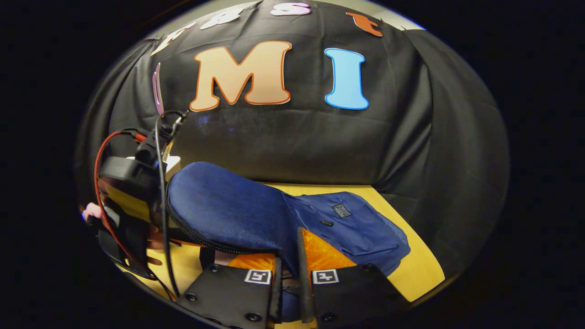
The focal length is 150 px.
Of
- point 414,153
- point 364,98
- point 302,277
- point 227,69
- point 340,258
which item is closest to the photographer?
point 302,277

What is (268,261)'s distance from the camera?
0.083 meters

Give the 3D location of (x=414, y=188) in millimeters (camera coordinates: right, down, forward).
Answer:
(732, 137, 659)

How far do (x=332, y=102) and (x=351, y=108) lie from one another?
79mm

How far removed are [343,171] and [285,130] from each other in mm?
305

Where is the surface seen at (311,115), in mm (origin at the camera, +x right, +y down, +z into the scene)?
(66, -217, 493)

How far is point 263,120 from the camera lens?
0.496 meters

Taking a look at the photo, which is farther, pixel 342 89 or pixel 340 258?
pixel 342 89

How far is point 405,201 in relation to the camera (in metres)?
0.693

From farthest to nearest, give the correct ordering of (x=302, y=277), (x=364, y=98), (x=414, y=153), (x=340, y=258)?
(x=414, y=153) > (x=364, y=98) > (x=340, y=258) > (x=302, y=277)

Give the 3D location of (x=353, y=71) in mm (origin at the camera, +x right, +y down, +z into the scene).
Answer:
(236, -440, 424)

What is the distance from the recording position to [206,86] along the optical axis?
403 millimetres

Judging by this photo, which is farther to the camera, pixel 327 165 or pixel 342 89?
pixel 327 165

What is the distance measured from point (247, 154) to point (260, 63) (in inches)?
15.92

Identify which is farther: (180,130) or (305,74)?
(180,130)

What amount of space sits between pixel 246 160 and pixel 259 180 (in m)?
0.116

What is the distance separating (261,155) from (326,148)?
253 mm

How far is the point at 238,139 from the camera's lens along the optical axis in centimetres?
52.3

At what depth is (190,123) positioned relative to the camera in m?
0.479

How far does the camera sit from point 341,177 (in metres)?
0.616

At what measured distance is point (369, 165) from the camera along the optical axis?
597 millimetres

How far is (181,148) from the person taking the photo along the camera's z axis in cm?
53.0

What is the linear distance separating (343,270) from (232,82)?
1.973 ft
